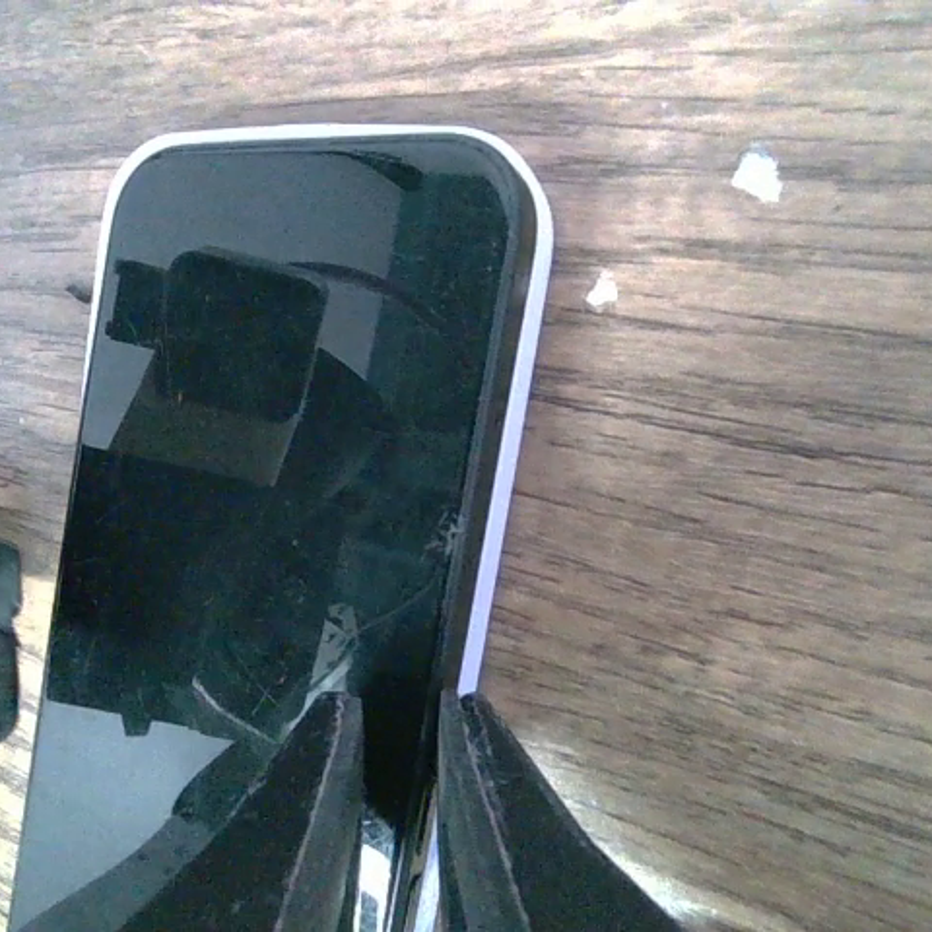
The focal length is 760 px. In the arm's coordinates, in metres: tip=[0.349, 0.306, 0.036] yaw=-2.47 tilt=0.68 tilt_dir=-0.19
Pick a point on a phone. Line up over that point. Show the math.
Phone: pixel (317, 311)
Where the gripper would land: (403, 738)
Offset right in the picture: about -0.012 m
Offset up in the picture: about 0.056 m
Picture right, in the arm's axes = (cos(yaw), sin(yaw)) = (cos(-2.47), sin(-2.47)) = (-0.783, -0.622)
Picture up, in the arm's axes = (-sin(yaw), cos(yaw)) = (0.622, -0.783)
Move = offset right * picture right + offset up * picture up = -0.012 * (-0.783, -0.622) + 0.056 * (0.622, -0.783) = (0.044, -0.036) m
Target = tip + move = (0.349, 0.306) + (0.044, -0.036) = (0.393, 0.270) m
Length of the move = sqrt(0.044^2 + (-0.036)^2) = 0.057 m
Lined up before moving (within 0.02 m)? 0.057 >= 0.02, so no
